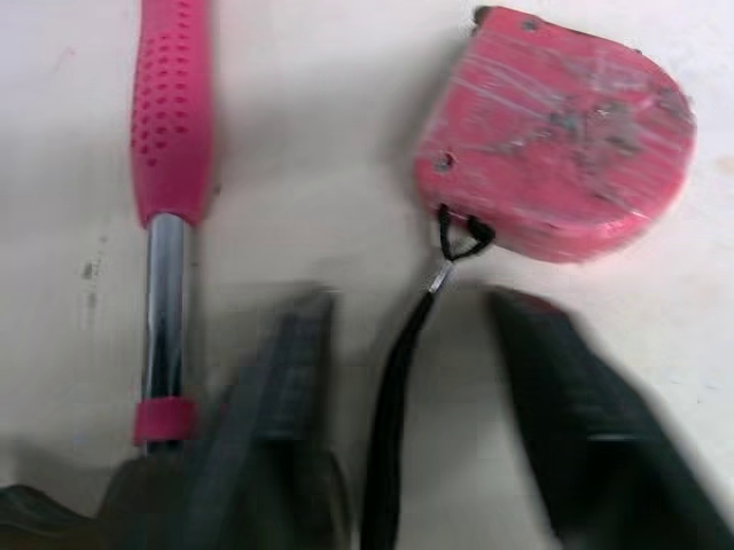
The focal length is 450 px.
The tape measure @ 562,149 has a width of 57 mm.
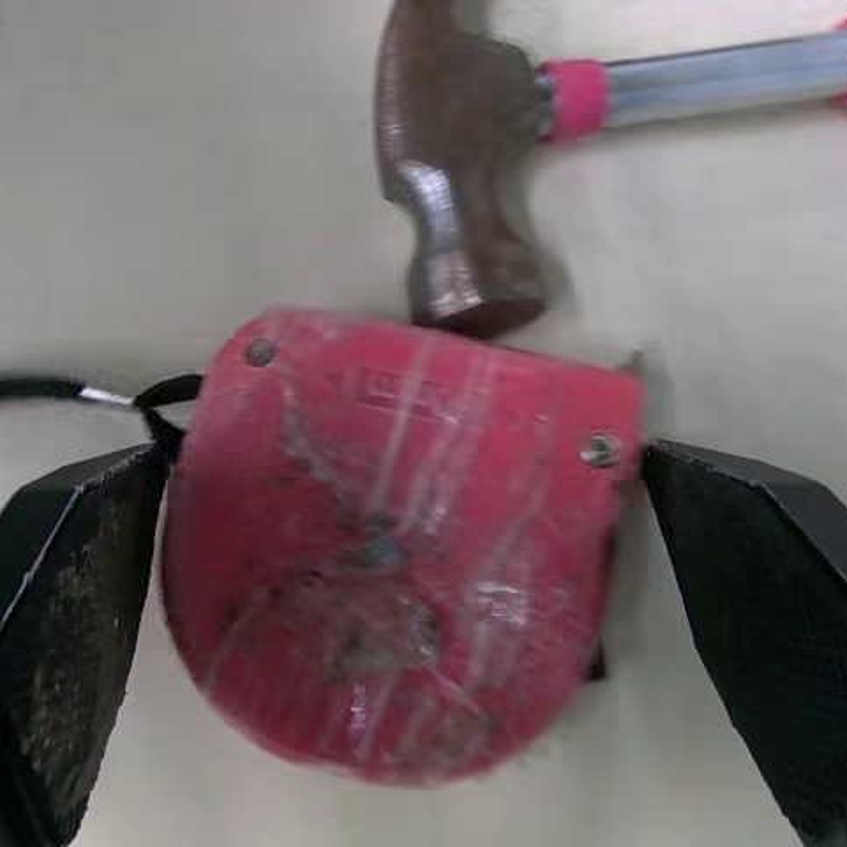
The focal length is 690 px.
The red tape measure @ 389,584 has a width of 57 mm.
